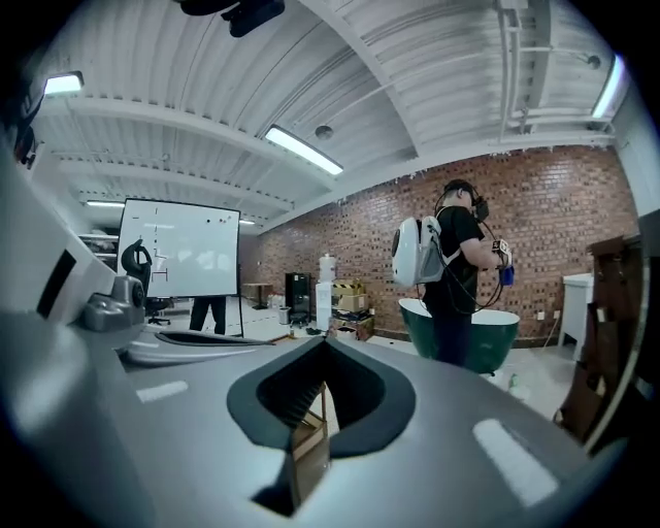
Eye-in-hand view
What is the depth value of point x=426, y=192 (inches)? approx. 74.1in
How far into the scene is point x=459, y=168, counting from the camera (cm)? approx. 155.0cm
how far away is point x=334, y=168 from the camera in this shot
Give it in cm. approx. 203.6cm
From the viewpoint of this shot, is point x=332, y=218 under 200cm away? nope
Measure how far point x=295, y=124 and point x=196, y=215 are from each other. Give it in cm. approx. 160.5cm
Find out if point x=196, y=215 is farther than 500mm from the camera yep
